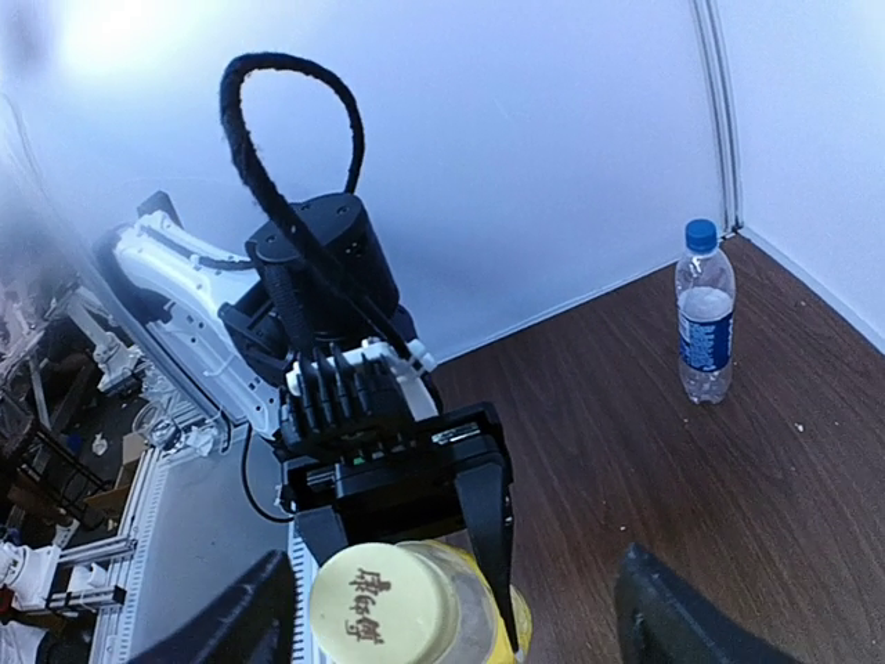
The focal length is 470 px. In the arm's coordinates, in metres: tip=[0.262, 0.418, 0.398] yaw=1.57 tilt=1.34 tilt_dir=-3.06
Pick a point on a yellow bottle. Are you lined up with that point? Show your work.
Yellow bottle: at (410, 602)
Going straight down, the gripper lands at: (457, 580)
Error right in the image: about -0.004 m
Error up in the image: about -0.009 m
Image right, in the arm's axes = (cos(yaw), sin(yaw)) = (cos(1.57), sin(1.57)) = (0.001, 1.000)
Image up, in the arm's axes = (-sin(yaw), cos(yaw)) = (-1.000, 0.001)
Move = error right * image right + error up * image up = -0.004 * (0.001, 1.000) + (-0.009) * (-1.000, 0.001) = (0.009, -0.004) m
New position = tip + move = (0.262, 0.418) + (0.009, -0.004) = (0.271, 0.414) m
Length of the move = sqrt(0.009^2 + (-0.004)^2) = 0.010 m
Lined up (within 0.02 m)? 0.010 < 0.02, so yes
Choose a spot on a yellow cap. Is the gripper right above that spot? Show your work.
Yellow cap: at (382, 602)
Going straight down, the gripper lands at: (457, 580)
Error right in the image: about -0.010 m
Error up in the image: about -0.009 m
Image right, in the arm's axes = (cos(yaw), sin(yaw)) = (cos(1.57), sin(1.57)) = (0.001, 1.000)
Image up, in the arm's axes = (-sin(yaw), cos(yaw)) = (-1.000, 0.001)
Move = error right * image right + error up * image up = -0.010 * (0.001, 1.000) + (-0.009) * (-1.000, 0.001) = (0.009, -0.010) m
New position = tip + move = (0.262, 0.418) + (0.009, -0.010) = (0.271, 0.408) m
Length of the move = sqrt(0.009^2 + (-0.010)^2) = 0.013 m
Lined up (within 0.02 m)? 0.013 < 0.02, so yes
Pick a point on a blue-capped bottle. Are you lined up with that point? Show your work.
Blue-capped bottle: at (705, 275)
Going straight down, the gripper lands at: (457, 580)
Error right in the image: about 0.190 m
Error up in the image: about 0.302 m
Image right, in the arm's axes = (cos(yaw), sin(yaw)) = (cos(1.57), sin(1.57)) = (0.001, 1.000)
Image up, in the arm's axes = (-sin(yaw), cos(yaw)) = (-1.000, 0.001)
Move = error right * image right + error up * image up = 0.190 * (0.001, 1.000) + 0.302 * (-1.000, 0.001) = (-0.302, 0.190) m
New position = tip + move = (0.262, 0.418) + (-0.302, 0.190) = (-0.040, 0.608) m
Length of the move = sqrt((-0.302)^2 + 0.190^2) = 0.357 m
Lined up (within 0.02 m)? 0.357 >= 0.02, so no
